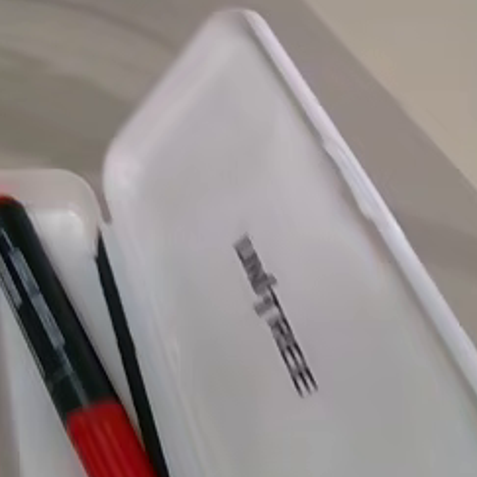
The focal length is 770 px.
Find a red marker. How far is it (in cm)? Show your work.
Pixel: (97, 421)
Endpoints: (42, 373), (93, 348)
Size in pixels = √((93 - 42)² + (373 - 348)²) = 57 px
Actual size ≈ 1.8 cm
Depth = focal length · actual size / size in pixels = 770 · 1.8 / 57 = 24.3 cm
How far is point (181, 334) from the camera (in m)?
0.250
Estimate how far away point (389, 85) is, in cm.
45.7
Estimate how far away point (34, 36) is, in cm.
40.9
